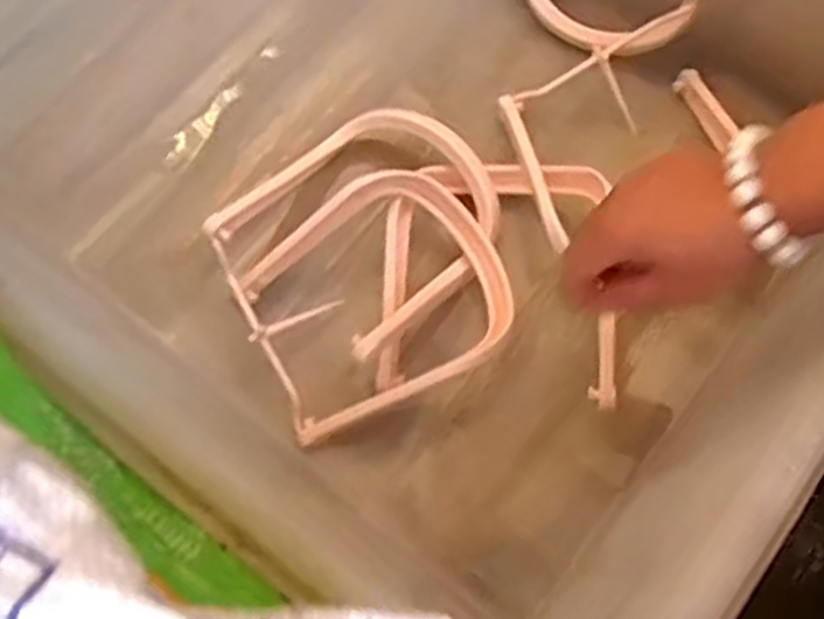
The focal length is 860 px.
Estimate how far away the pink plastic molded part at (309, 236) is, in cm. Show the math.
Edges: (241, 314), (496, 192)
Actual span: about 20.6 cm
Span in the image = sqrt((496 - 241)^2 + (314 - 192)^2) = 283 px
Depth = focal length * actual span / span in the image = 860 * 20.6 / 283 = 62.6 cm
